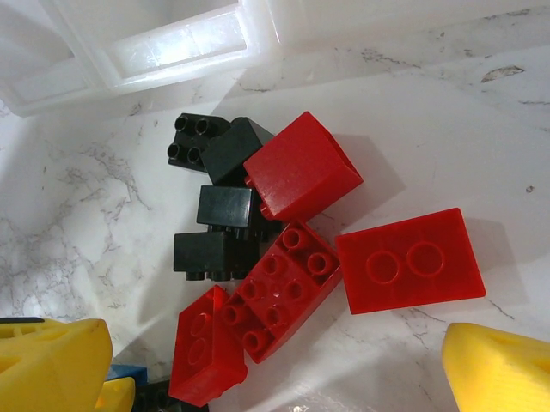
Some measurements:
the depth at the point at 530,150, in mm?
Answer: Estimated at 131 mm.
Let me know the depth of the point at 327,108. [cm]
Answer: Around 17.5 cm.
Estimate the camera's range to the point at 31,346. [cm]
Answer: Its depth is about 7.4 cm.
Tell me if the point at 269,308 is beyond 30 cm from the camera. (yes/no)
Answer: No
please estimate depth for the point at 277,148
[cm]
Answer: It's about 14.9 cm away.
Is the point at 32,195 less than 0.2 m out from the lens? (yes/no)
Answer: No
